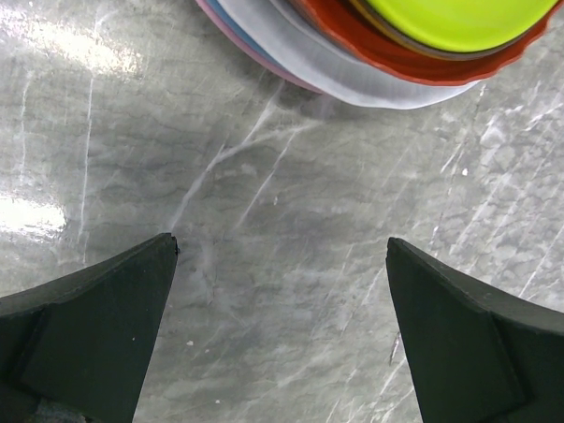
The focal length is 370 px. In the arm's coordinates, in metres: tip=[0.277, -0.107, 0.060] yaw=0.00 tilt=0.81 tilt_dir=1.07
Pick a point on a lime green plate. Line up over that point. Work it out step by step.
Lime green plate: at (451, 11)
Where the gripper would land: (241, 217)
Gap right in the picture ≈ 0.050 m
Gap up in the picture ≈ 0.087 m
Picture right, in the arm's axes = (cos(yaw), sin(yaw)) = (cos(0.00), sin(0.00)) = (1.000, 0.000)
Picture up, in the arm's axes = (-sin(yaw), cos(yaw)) = (0.000, 1.000)
Move = gap right * picture right + gap up * picture up = 0.050 * (1.000, 0.000) + 0.087 * (0.000, 1.000) = (0.050, 0.087) m
Goal = tip + move = (0.277, -0.107) + (0.050, 0.087) = (0.327, -0.020) m
Distance to move = sqrt(0.050^2 + 0.087^2) = 0.100 m
Lined up before the move (within 0.02 m)? 0.100 >= 0.02, so no
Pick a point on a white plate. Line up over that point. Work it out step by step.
White plate: at (354, 81)
Where the gripper would land: (241, 217)
Gap right in the picture ≈ 0.031 m
Gap up in the picture ≈ 0.065 m
Picture right, in the arm's axes = (cos(yaw), sin(yaw)) = (cos(0.00), sin(0.00)) = (1.000, 0.000)
Picture up, in the arm's axes = (-sin(yaw), cos(yaw)) = (0.000, 1.000)
Move = gap right * picture right + gap up * picture up = 0.031 * (1.000, 0.000) + 0.065 * (0.000, 1.000) = (0.031, 0.065) m
Goal = tip + move = (0.277, -0.107) + (0.031, 0.065) = (0.308, -0.042) m
Distance to move = sqrt(0.031^2 + 0.065^2) = 0.072 m
Lined up before the move (within 0.02 m)? 0.072 >= 0.02, so no
